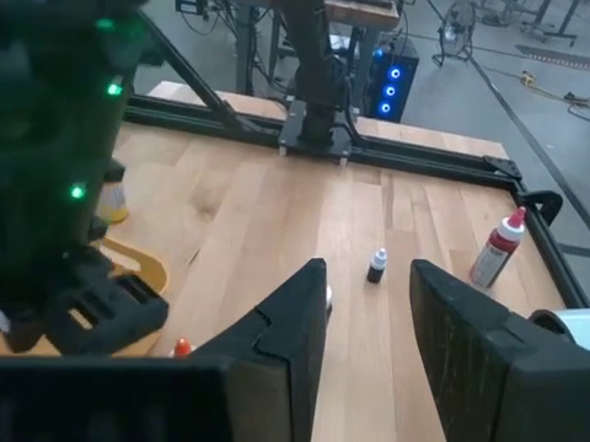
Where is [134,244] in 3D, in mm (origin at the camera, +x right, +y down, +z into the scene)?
(-192, 29, 497)

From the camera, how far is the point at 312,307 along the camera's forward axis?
3.15 inches

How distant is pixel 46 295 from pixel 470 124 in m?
3.237

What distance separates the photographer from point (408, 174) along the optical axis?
69.9cm

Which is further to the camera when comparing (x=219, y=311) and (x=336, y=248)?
(x=336, y=248)

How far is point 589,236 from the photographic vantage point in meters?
2.059

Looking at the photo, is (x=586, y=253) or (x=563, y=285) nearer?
(x=563, y=285)

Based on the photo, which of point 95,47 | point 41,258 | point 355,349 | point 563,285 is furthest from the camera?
point 563,285

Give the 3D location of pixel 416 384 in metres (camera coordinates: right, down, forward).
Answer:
(0.121, 0.163, 0.387)

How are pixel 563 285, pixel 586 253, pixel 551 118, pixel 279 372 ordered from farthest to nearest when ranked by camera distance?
pixel 551 118, pixel 586 253, pixel 563 285, pixel 279 372

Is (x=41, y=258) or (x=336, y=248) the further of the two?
(x=336, y=248)

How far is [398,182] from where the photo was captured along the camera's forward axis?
2.211 feet

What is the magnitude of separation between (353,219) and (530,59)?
5055mm

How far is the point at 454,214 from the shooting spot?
2.042 ft

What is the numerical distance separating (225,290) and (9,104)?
31.9cm

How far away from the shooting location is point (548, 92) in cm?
379.7

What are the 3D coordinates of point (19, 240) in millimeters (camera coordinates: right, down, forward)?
(-131, 9, 200)

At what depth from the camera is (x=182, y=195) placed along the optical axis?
582 mm

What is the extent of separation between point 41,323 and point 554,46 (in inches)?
230.37

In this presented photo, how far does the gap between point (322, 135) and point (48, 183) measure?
1.747 feet

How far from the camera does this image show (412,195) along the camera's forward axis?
0.649 metres

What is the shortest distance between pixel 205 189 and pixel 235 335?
549 millimetres

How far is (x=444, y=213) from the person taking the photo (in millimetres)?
622
